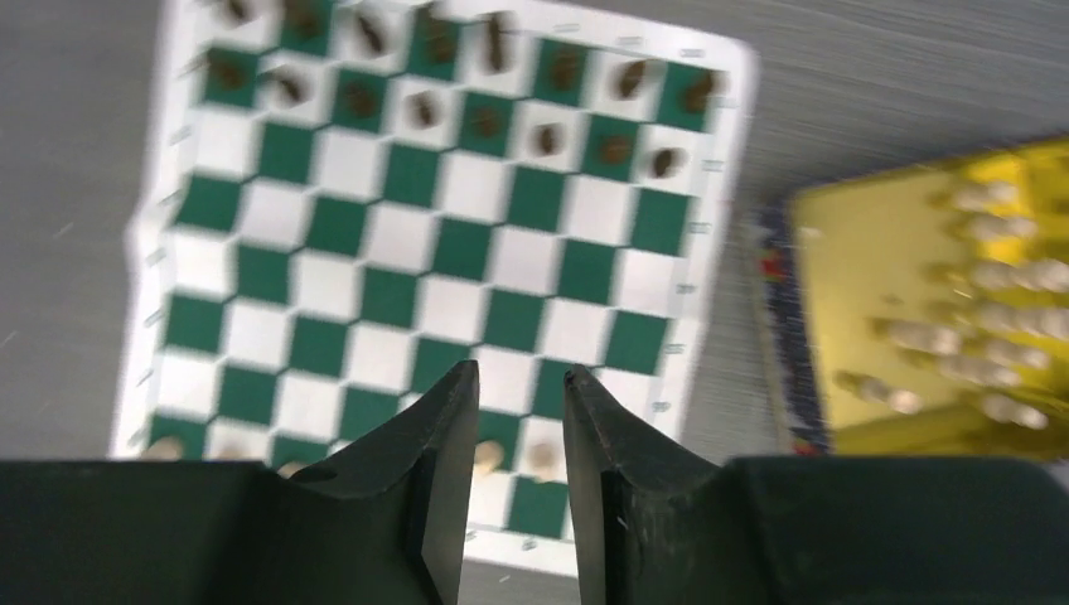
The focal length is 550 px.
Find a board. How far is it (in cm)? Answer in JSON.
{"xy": [372, 242], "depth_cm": 31.9}
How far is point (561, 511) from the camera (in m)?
0.334
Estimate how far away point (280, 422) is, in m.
0.325
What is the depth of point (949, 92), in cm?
32.2
